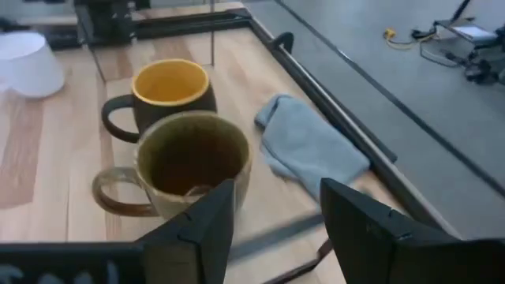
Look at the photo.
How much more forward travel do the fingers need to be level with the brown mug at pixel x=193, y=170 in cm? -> 16.5 cm.
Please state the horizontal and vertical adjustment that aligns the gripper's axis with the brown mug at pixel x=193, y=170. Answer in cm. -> 7.9 cm left, 7.6 cm down.
